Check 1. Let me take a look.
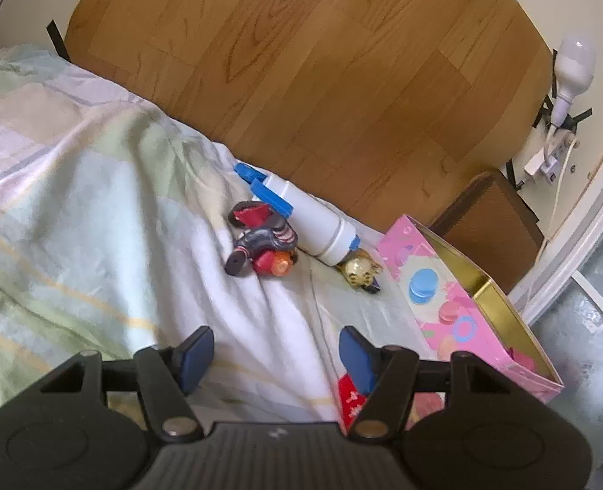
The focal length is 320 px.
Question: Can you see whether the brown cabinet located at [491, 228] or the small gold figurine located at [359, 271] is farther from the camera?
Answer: brown cabinet

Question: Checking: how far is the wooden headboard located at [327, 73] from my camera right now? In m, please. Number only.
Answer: 0.415

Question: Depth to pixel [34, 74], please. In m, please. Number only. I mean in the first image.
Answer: 0.281

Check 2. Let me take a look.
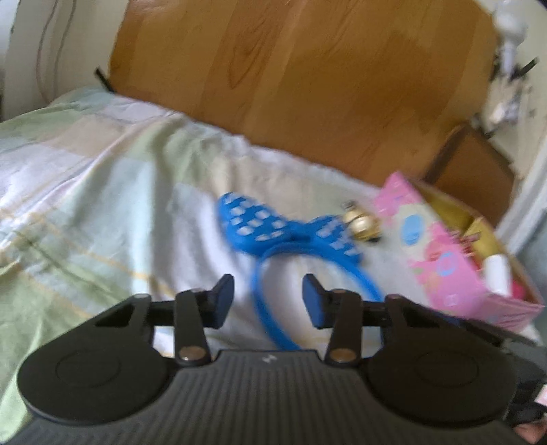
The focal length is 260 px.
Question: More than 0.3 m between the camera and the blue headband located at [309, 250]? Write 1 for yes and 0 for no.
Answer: 0

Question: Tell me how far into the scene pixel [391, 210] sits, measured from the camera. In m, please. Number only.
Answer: 0.394

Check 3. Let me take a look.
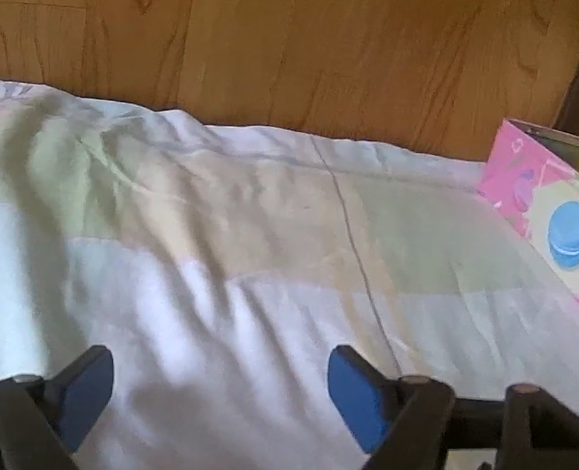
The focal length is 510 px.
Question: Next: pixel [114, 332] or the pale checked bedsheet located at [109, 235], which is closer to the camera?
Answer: pixel [114, 332]

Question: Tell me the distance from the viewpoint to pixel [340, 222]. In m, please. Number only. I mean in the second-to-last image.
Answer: 0.290

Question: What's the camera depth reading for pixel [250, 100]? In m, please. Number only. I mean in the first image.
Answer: 0.426

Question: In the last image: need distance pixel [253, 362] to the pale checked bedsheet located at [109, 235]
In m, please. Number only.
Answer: 0.102

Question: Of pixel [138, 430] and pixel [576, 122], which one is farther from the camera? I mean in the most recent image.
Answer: pixel [576, 122]

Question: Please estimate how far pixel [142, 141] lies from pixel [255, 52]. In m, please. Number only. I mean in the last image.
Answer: 0.140

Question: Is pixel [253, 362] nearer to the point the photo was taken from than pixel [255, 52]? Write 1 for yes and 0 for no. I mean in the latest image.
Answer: 1

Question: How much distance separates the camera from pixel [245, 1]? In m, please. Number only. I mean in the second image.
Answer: 0.318

